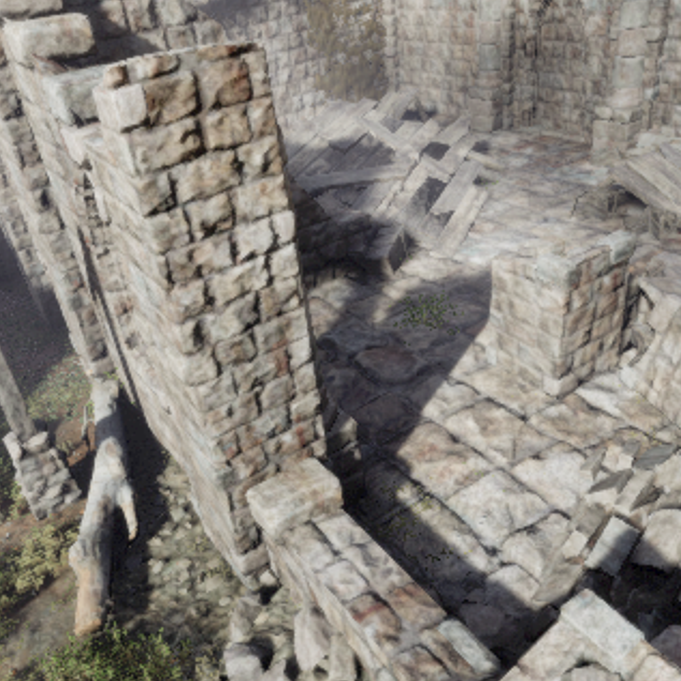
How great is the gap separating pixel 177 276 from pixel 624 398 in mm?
6782

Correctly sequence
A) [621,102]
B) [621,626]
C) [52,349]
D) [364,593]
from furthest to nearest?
[621,102], [52,349], [364,593], [621,626]

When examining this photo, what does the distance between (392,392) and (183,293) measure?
5.18m

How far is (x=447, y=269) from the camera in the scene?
13.8m

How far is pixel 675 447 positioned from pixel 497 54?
1519 cm

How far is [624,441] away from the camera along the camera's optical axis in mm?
9028

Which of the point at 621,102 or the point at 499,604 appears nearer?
the point at 499,604

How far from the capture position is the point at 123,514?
372 inches

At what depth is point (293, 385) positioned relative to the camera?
23.1ft

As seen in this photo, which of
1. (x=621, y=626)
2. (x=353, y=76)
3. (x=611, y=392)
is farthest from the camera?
(x=353, y=76)

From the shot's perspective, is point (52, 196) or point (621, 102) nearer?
point (52, 196)

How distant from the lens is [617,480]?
8.19 m

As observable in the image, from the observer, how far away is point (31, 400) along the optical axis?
41.4 ft

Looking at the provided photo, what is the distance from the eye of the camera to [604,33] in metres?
17.8

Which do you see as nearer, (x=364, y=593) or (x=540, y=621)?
(x=364, y=593)

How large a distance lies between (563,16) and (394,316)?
37.8 feet

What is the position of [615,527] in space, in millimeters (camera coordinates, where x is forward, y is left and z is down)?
(7277, -2866, 1975)

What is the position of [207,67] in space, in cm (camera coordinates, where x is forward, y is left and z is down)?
(533, 104, -209)

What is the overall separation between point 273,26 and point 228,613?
19127 mm

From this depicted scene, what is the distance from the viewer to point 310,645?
6532mm

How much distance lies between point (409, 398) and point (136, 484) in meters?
4.15

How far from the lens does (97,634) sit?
7.65 m

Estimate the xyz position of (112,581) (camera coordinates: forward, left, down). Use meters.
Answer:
(8.32, 2.84, 2.99)
